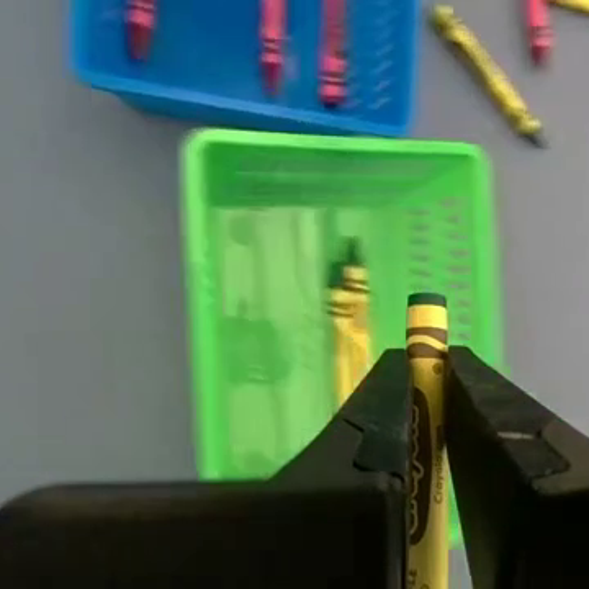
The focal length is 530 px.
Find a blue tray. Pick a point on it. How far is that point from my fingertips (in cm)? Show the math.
Where the fingertips would meet: at (427, 382), depth ≈ 10.9 cm
Blue tray: at (213, 49), depth ≈ 22.1 cm
Ahead = object depth - fingertip depth = 22.1 - 10.9 = 11.2 cm
Right of the fingertips ≈ -7.8 cm
Down from the fingertips ≈ -12.0 cm
Total distance = √(ahead² + right² + down²) = √(11.2² + (-7.8)² + (-12.0)²) = 18.2 cm
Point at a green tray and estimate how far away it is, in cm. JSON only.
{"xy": [287, 193], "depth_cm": 22.1}
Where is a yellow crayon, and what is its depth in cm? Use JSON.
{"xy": [429, 313], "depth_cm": 10.6}
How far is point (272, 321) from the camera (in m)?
0.229
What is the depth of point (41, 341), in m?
0.197
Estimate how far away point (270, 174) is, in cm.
20.1
